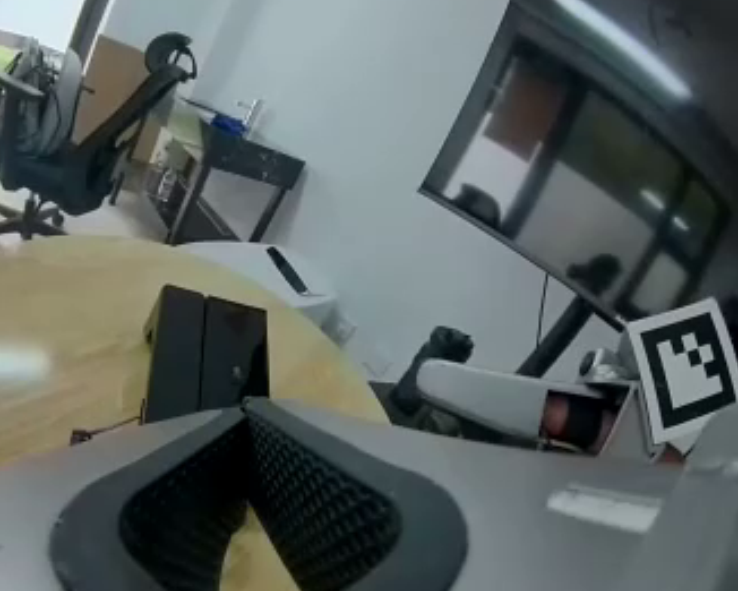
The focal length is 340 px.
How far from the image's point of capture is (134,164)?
5.159 feet

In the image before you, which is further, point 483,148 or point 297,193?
point 297,193

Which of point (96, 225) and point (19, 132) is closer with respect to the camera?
point (19, 132)

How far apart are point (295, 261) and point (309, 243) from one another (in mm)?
142

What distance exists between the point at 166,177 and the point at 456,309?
130.2cm

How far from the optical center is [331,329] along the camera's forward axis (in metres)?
1.308

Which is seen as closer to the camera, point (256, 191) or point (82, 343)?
point (82, 343)

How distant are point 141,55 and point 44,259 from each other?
76.09 inches

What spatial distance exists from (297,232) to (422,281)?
1.871ft

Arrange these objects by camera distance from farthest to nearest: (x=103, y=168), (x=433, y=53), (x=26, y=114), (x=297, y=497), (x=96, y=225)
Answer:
(x=96, y=225), (x=433, y=53), (x=103, y=168), (x=26, y=114), (x=297, y=497)

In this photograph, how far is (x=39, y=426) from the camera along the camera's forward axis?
0.180 m

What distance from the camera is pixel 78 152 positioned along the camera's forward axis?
729 mm

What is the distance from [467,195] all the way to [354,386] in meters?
0.515

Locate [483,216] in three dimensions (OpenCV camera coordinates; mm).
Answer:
(252, -161, 759)

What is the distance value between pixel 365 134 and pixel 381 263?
1.603 feet

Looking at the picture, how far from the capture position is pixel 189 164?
132.4 centimetres

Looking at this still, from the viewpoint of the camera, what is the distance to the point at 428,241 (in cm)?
112.6

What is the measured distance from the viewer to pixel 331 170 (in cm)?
130.7

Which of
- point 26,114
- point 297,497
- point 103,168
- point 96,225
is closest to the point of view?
point 297,497

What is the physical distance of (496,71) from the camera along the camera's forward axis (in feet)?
2.511

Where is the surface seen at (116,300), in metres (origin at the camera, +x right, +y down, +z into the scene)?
(-0.290, 0.019, 0.329)

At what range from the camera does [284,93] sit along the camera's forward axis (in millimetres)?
1415

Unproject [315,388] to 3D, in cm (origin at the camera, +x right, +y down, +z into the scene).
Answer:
(-6.6, 12.5, 46.1)
